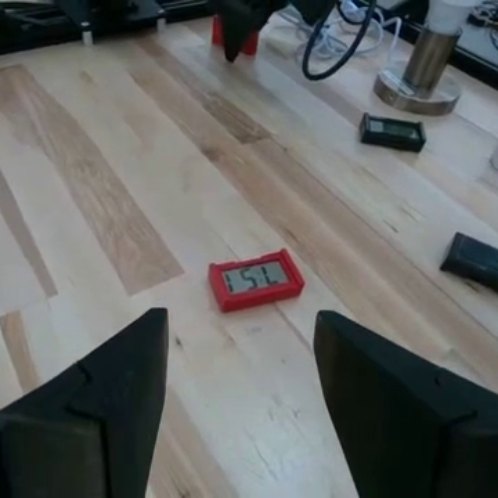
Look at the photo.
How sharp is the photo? It is a bit soft and grainy, but the main objects are clear enough to make out.
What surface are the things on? a light wooden tabletop
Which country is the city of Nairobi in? Kenya
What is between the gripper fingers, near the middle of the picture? a small red digital timer or meter
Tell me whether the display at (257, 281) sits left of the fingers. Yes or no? No.
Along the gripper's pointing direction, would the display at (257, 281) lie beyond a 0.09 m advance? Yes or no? Yes.
